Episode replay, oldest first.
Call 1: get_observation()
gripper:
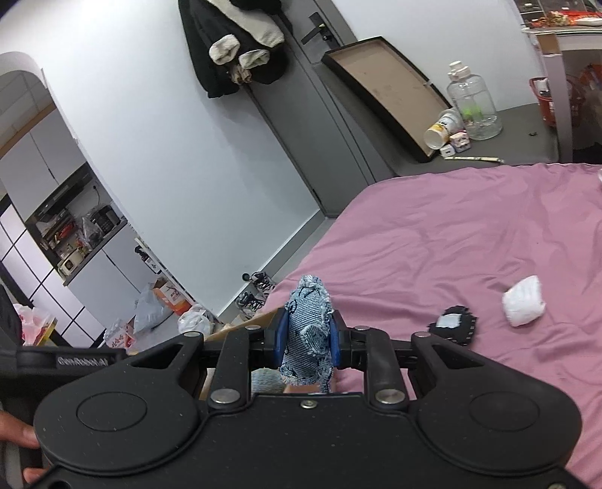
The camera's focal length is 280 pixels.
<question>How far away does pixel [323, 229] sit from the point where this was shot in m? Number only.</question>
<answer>1.67</answer>
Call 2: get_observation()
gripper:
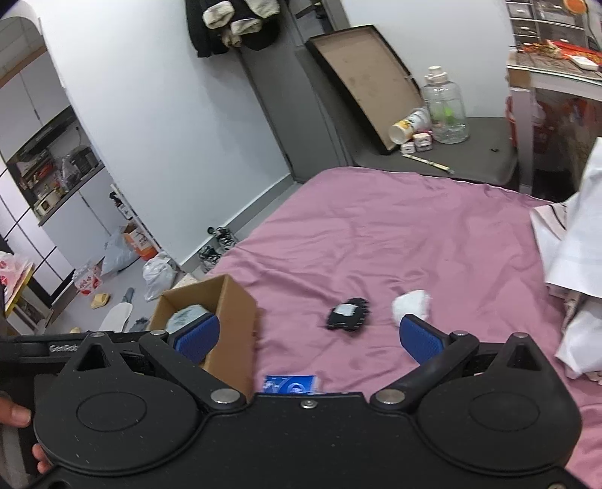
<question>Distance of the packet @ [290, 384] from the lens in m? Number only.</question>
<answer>0.30</answer>
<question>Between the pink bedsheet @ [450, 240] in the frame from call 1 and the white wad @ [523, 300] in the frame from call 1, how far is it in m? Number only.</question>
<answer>0.17</answer>
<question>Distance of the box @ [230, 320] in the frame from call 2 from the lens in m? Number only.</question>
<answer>0.35</answer>
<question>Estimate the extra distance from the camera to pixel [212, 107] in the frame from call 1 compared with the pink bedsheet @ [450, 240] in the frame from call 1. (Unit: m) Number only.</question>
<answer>0.90</answer>
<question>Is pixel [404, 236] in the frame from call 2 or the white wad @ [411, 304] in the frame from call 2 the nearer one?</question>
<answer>white wad @ [411, 304] in the frame from call 2</answer>
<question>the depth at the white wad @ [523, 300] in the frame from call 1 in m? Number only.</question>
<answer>0.20</answer>
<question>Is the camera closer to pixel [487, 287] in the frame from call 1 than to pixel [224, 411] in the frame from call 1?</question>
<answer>No.</answer>
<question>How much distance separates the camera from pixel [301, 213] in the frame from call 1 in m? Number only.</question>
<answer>1.67</answer>
